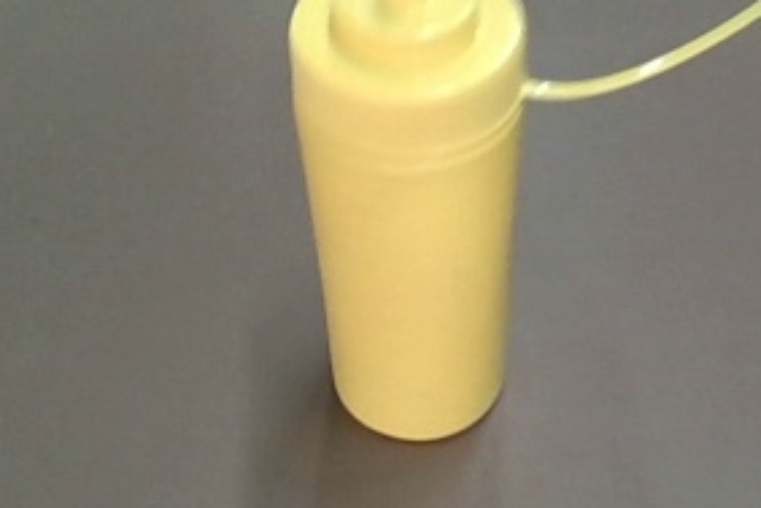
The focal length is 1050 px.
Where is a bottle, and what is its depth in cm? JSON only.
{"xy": [411, 33], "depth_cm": 25.6}
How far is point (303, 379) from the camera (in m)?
0.388
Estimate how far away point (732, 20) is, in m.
0.529
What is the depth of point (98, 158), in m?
0.461
